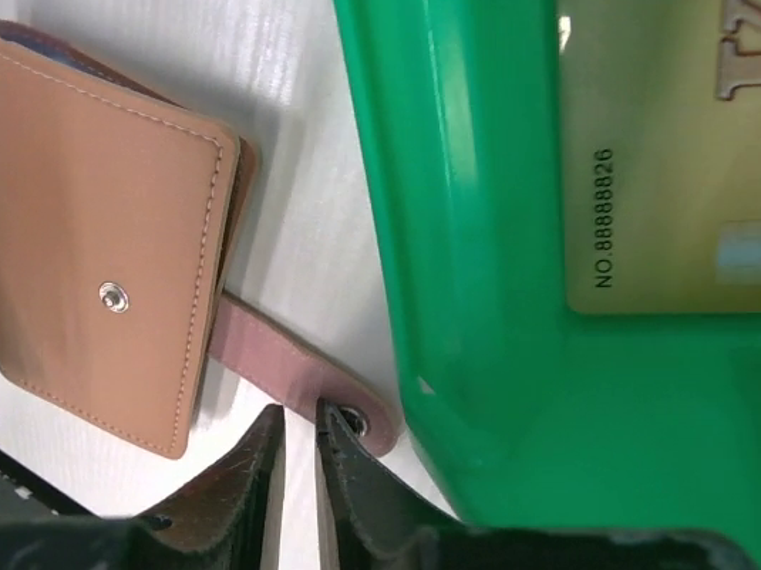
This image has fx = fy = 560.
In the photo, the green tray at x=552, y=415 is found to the right of the gripper.
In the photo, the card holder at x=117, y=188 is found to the left of the gripper.
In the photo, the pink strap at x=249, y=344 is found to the left of the gripper.
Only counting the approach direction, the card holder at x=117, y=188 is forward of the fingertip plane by 2.9 centimeters.
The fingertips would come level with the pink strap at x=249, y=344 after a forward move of 1.6 centimeters.
